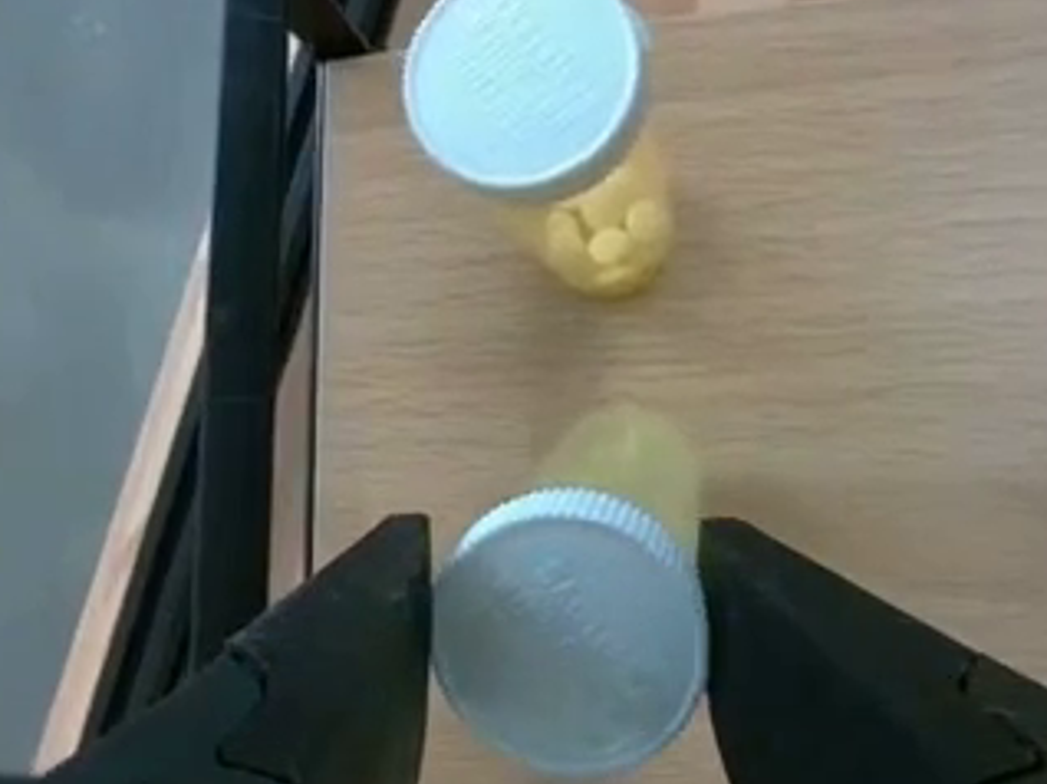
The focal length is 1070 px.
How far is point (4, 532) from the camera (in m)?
1.374
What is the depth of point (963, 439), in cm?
14.7
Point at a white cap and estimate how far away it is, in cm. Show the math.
Position in the image: (525, 60)
Edges: (403, 79), (643, 79)
Apparent size = 643 - 403 = 240 px
Actual size ≈ 2.5 cm
Depth = focal length · actual size / apparent size = 1070 · 2.5 / 240 = 11.1 cm
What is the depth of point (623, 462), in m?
0.159
